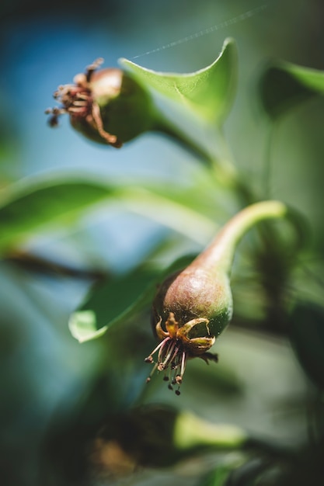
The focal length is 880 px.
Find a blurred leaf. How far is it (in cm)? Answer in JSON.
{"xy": [118, 300], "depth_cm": 16.4}
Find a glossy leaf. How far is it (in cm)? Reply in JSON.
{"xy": [196, 85], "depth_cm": 14.9}
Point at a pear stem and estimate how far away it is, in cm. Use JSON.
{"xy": [235, 234], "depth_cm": 16.0}
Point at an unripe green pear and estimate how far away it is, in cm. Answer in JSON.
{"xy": [201, 297], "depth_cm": 14.3}
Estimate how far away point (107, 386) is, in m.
0.22
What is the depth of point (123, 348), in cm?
23.3
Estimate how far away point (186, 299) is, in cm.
14.2
